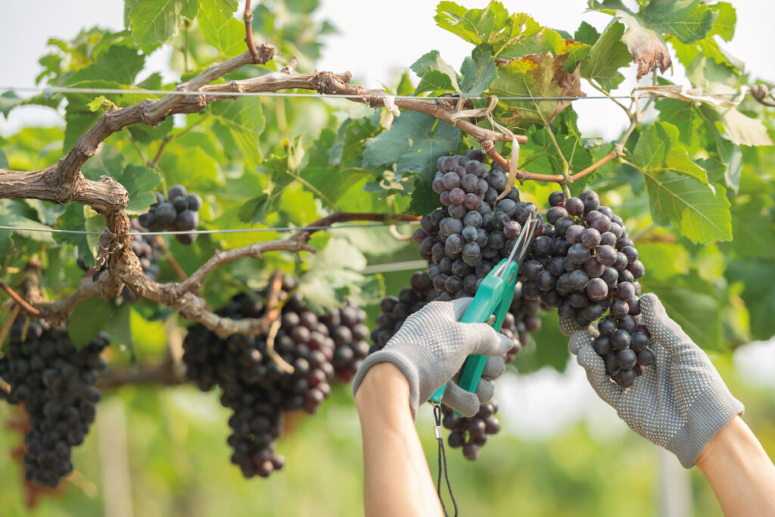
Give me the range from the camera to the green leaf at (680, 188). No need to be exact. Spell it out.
Nine hundred thirty-two millimetres
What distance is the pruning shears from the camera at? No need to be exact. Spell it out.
Eight hundred thirty-one millimetres
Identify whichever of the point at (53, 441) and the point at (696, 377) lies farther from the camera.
The point at (53, 441)
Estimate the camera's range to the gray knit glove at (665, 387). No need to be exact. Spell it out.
Eight hundred sixty-seven millimetres
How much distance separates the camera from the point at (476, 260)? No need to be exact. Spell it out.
Eight hundred fifty-seven millimetres
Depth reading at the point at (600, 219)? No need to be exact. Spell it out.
Eight hundred forty-three millimetres
